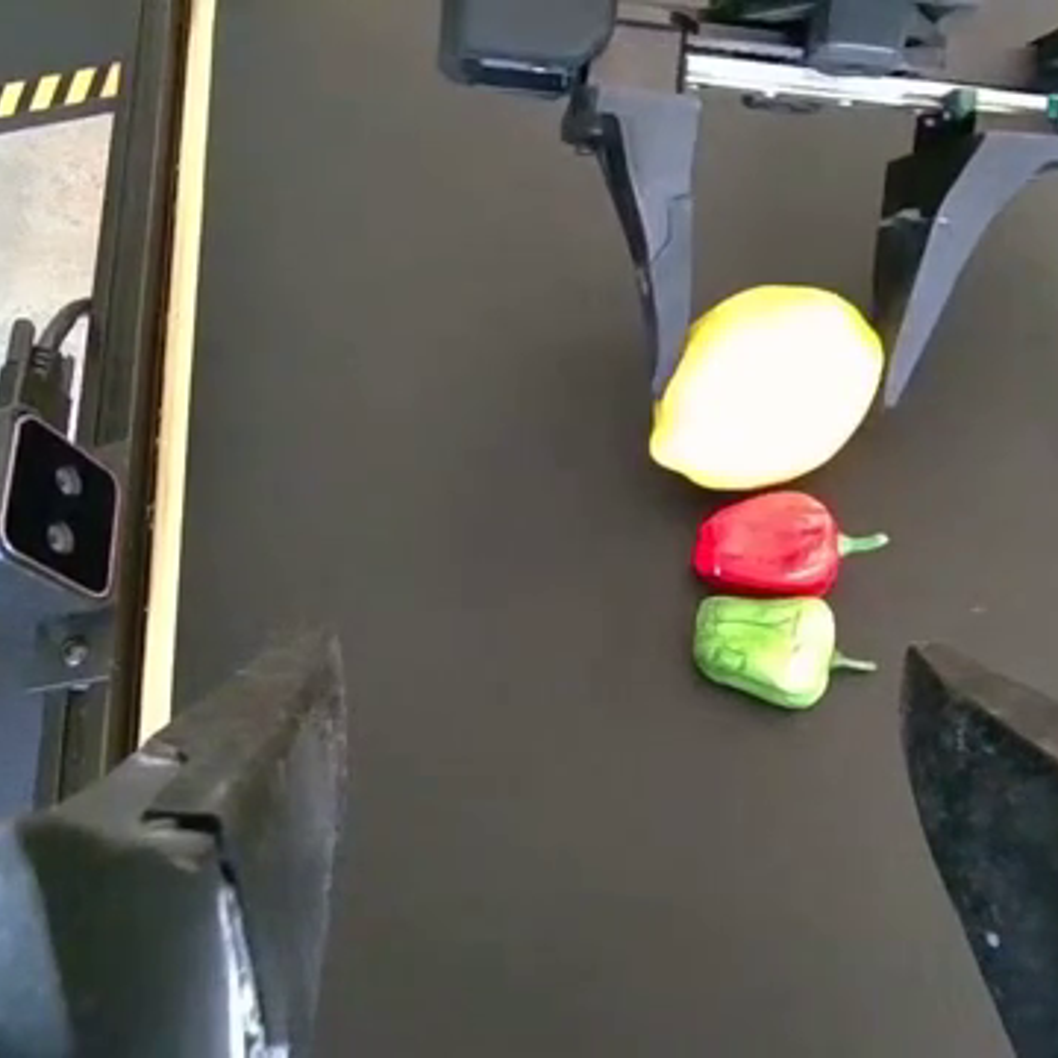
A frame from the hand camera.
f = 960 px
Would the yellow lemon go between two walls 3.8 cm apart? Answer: No
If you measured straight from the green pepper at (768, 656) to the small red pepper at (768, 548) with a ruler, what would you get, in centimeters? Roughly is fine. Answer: 3 cm
